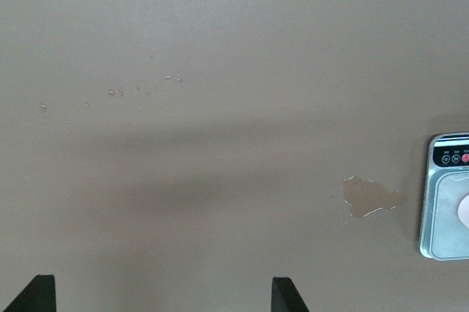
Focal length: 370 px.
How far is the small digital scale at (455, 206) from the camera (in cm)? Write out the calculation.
Actual size ≈ 19.7 cm
Edge pixels: (453, 133), (453, 259)
Apparent size = 259 - 133 = 126 px
Depth = focal length · actual size / apparent size = 370 · 19.7 / 126 = 57.8 cm
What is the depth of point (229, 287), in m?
0.61
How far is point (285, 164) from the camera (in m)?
0.55
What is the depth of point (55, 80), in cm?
51.8
